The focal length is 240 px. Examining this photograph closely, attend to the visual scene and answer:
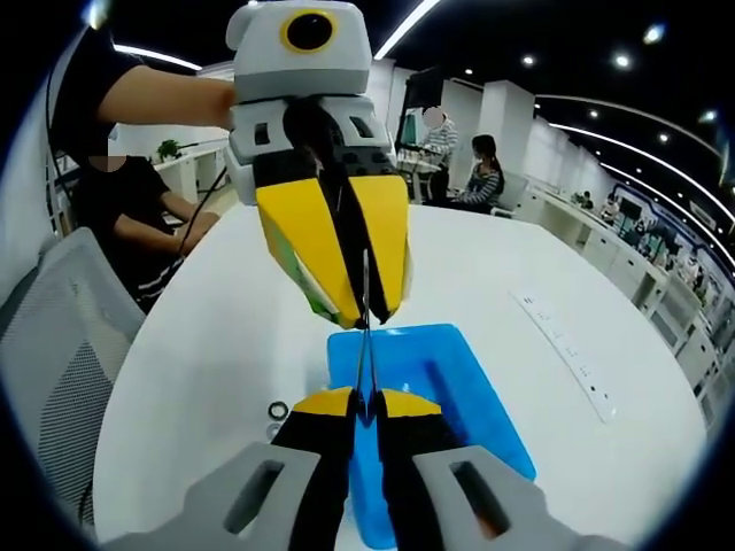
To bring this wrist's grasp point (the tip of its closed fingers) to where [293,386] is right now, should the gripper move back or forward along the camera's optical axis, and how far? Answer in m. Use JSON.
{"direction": "forward", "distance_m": 0.077}

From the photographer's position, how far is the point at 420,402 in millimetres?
92

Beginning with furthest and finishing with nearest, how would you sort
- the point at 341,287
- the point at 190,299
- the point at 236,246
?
the point at 236,246, the point at 190,299, the point at 341,287

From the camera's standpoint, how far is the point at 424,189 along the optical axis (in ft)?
7.56

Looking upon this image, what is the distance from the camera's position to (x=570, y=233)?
8.391ft

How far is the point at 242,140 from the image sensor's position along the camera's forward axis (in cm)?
8.1

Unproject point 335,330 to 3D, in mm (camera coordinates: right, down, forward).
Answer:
(-38, 57, 271)

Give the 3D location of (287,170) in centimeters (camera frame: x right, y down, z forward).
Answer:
(-2.8, -3.8, 7.5)

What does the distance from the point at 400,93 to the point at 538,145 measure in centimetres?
292.1

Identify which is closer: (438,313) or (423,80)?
(438,313)

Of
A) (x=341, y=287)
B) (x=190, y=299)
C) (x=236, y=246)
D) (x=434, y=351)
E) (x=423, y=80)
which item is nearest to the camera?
(x=341, y=287)

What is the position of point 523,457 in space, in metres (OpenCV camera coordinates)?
(0.109, 0.125, 0.110)

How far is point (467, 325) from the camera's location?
0.30 m

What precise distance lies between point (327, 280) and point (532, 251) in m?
0.71

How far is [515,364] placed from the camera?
24.8cm

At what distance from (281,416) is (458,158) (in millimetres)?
4687

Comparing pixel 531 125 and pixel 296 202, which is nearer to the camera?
pixel 296 202

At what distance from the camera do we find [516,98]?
2612mm

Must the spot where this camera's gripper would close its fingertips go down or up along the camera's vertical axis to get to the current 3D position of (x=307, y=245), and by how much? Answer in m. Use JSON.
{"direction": "up", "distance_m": 0.071}

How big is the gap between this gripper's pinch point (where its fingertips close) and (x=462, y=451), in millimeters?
75

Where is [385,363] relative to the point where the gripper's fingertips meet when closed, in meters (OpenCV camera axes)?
(0.011, 0.018, 0.099)

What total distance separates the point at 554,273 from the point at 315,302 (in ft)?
2.10

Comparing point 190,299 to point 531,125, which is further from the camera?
point 531,125

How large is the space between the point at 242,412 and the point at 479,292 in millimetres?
368

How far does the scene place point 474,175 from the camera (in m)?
1.89

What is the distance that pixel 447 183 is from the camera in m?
2.33

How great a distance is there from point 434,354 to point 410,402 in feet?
0.49
